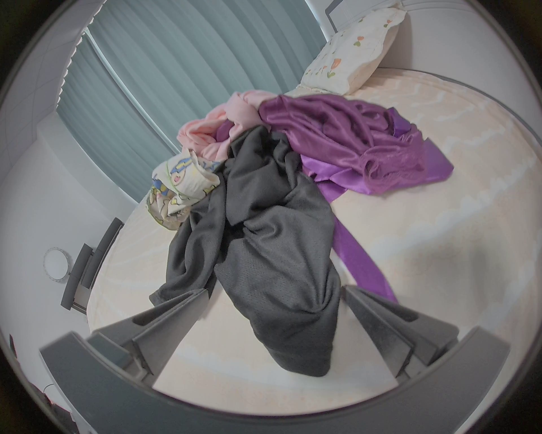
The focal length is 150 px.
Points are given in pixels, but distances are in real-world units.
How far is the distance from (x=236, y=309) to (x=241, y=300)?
0.03 metres

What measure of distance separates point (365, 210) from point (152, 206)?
272 millimetres

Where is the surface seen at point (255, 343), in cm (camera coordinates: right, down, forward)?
(-1.1, 9.2, 8.6)

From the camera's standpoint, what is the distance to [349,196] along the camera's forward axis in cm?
12.5

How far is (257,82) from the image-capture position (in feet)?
3.15

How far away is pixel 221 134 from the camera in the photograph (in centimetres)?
19.7

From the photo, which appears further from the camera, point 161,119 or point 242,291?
point 161,119

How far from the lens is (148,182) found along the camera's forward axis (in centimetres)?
180.1

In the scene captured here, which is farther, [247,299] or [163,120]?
[163,120]

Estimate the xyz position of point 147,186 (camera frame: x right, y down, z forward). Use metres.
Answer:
(-1.939, -0.484, 1.855)

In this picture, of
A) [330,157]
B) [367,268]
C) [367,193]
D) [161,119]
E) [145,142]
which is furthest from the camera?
[145,142]

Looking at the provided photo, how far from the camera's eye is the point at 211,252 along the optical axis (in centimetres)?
13.1

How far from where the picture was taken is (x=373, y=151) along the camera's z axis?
4.43 inches

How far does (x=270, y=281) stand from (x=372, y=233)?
0.08m

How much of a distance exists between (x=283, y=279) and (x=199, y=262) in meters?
0.08

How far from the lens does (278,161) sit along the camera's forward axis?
0.505ft

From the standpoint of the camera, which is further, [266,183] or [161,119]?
[161,119]

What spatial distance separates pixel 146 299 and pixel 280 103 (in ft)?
1.15

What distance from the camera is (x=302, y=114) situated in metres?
0.13

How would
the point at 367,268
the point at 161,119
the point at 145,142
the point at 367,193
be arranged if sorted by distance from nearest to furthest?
the point at 367,268, the point at 367,193, the point at 161,119, the point at 145,142

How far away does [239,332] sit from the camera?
0.10 m

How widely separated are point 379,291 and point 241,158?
6.60 inches

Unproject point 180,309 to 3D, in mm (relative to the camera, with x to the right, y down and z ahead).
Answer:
(-48, 49, 62)
